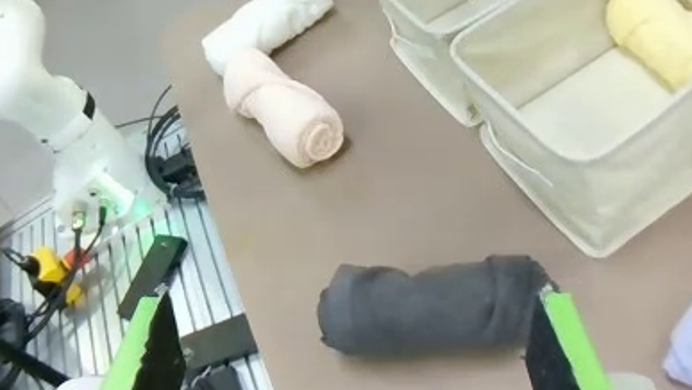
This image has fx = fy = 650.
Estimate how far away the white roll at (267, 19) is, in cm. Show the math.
Real size ≈ 7.9 cm
Opposite edges: (254, 0), (284, 42)
Size in pixels = √((284 − 254)² + (42 − 0)²) = 52 px
Depth = focal length × real size / size in pixels = 650 × 7.9 / 52 = 98.8 cm
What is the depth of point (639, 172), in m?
0.509
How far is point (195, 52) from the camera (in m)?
1.080
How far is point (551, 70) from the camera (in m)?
0.710
